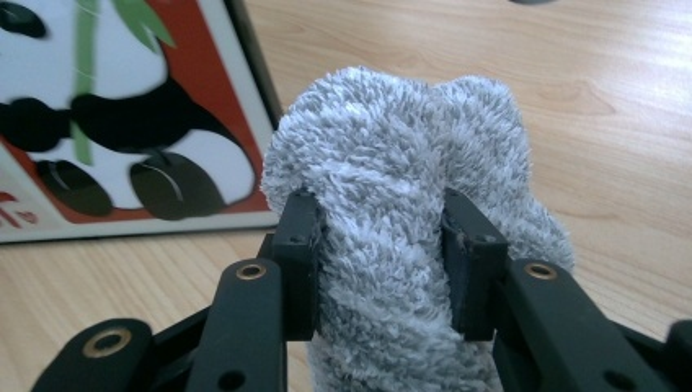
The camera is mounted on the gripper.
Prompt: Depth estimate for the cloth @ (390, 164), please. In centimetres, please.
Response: 8.8 cm

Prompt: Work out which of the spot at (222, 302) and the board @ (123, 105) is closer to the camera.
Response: the spot at (222, 302)

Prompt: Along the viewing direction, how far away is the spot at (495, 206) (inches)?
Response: 3.7 in

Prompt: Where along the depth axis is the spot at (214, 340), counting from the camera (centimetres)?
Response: 5.2 cm

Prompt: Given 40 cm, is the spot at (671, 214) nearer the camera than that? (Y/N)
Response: Y

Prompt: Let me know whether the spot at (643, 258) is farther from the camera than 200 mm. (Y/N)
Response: N

